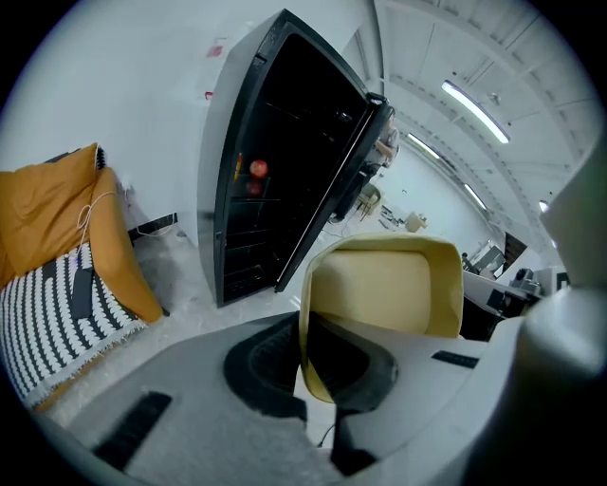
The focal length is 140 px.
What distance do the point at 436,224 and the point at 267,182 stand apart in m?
5.550

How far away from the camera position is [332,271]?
124 millimetres

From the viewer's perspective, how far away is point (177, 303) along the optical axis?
1.903ft

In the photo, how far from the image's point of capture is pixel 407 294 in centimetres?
13.2

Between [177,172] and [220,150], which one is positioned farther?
[177,172]

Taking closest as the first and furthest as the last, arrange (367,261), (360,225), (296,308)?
(367,261) → (296,308) → (360,225)

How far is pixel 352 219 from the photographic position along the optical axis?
2505 mm

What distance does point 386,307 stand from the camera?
12.8 centimetres

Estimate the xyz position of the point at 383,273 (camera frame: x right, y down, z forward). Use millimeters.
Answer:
(80, 31, 131)

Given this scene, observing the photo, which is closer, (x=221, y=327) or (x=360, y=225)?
(x=221, y=327)

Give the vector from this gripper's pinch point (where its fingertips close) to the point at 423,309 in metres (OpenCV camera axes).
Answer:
(0.133, 0.025, 0.020)

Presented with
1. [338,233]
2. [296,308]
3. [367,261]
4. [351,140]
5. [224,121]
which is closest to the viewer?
[367,261]

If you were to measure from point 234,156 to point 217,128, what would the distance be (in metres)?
0.107

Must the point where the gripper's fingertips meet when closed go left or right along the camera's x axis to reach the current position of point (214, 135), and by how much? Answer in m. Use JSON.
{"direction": "left", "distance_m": 0.220}

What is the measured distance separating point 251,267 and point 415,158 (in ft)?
18.440

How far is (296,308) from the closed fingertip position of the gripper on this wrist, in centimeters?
86.3

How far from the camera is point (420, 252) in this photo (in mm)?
137

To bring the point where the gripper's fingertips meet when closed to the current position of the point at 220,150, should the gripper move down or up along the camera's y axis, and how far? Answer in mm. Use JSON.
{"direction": "up", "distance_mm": 237}

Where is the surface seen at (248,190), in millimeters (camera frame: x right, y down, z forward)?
(-246, -238, 601)

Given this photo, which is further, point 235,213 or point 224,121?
point 235,213

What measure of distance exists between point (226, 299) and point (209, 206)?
54.0cm

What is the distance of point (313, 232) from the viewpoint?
0.587 meters

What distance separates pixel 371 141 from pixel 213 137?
445 mm

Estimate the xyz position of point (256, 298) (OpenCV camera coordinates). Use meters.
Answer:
(-0.285, 0.338, 0.816)

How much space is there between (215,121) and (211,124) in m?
0.051

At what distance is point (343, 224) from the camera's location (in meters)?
2.180

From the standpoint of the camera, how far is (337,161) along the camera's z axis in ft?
1.410
